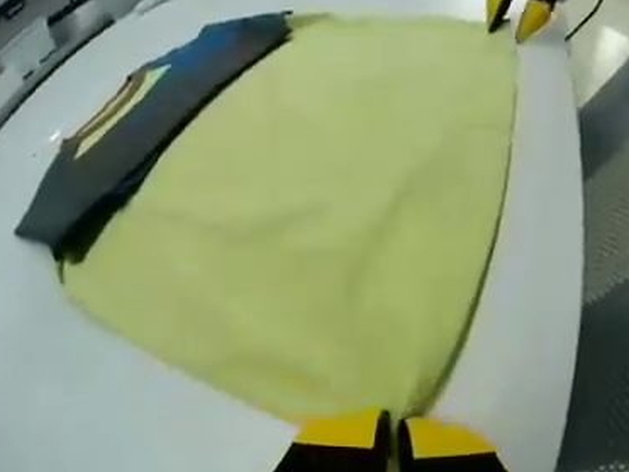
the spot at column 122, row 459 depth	130 mm
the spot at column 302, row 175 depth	201 mm
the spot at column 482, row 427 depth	107 mm
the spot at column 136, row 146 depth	265 mm
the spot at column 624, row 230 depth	126 mm
